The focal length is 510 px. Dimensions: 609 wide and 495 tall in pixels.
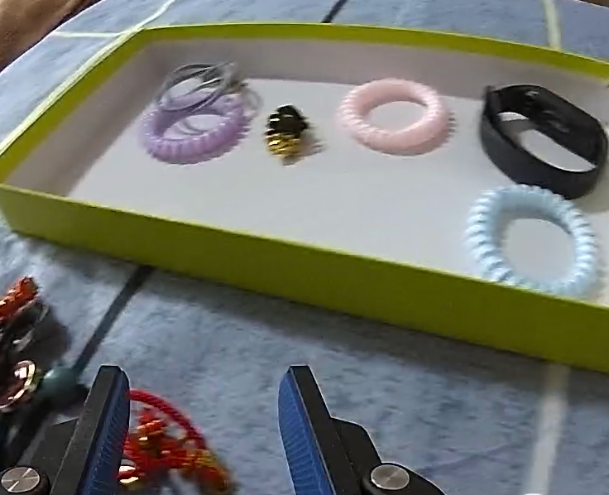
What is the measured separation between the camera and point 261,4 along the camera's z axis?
36.0 centimetres

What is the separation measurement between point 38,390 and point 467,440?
0.443 feet

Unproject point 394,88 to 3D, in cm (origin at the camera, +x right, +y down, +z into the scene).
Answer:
(4.8, -8.0, 24.8)

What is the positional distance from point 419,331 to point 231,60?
0.195 metres

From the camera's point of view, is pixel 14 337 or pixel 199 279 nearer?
pixel 14 337

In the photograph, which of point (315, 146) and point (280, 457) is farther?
point (315, 146)

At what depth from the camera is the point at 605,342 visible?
0.131 meters

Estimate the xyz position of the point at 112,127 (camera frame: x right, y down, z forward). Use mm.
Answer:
(-105, -68, 262)

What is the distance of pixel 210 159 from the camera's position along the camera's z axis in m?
0.230

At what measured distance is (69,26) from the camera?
0.399 meters

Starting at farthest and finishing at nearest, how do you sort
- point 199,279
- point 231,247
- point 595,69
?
point 595,69 → point 199,279 → point 231,247

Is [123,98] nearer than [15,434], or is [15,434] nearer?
[15,434]

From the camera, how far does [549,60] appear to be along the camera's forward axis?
21.8 cm

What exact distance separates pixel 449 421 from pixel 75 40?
0.395 m

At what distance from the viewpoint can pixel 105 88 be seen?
0.262 m

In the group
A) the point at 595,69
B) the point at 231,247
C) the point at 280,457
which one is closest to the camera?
the point at 280,457

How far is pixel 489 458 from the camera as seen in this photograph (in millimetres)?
131

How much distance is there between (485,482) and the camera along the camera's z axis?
0.416 feet

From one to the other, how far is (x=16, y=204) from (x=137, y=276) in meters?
0.065

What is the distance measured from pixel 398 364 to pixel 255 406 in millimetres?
46

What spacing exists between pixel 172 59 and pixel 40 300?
175 millimetres

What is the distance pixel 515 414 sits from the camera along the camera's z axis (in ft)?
0.457

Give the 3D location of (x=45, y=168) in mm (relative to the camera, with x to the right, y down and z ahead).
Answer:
(-127, -40, 228)
